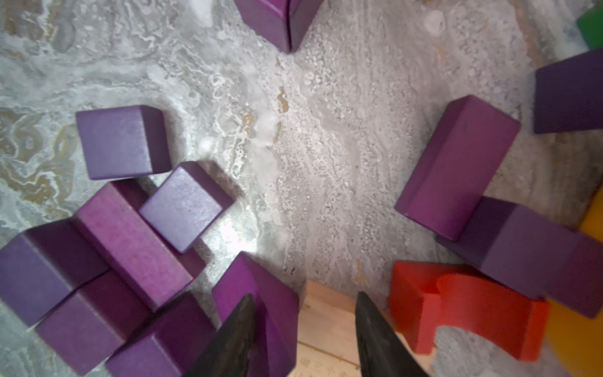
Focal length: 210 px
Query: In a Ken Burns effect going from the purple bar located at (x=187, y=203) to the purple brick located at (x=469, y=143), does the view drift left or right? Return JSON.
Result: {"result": "right"}
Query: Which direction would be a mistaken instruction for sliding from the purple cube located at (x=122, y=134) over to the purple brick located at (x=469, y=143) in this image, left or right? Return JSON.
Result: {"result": "left"}
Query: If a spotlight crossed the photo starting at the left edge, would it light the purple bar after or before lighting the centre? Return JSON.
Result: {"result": "before"}
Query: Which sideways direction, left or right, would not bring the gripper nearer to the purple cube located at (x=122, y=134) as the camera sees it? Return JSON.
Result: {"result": "right"}
